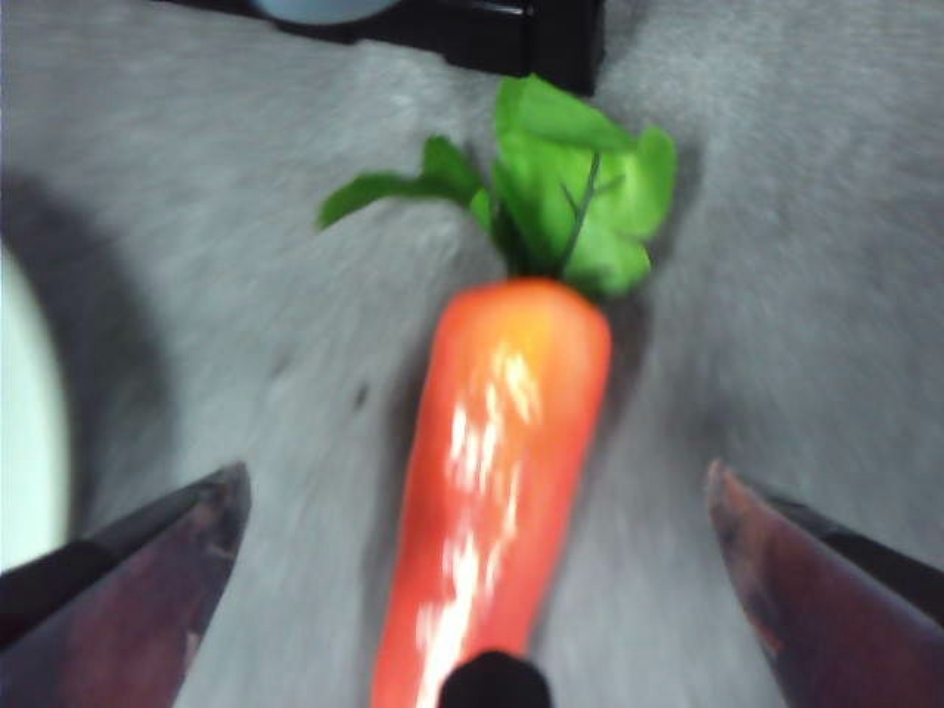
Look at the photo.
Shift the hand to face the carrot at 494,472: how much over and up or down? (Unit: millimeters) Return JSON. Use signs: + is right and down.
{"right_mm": 2, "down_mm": -2}
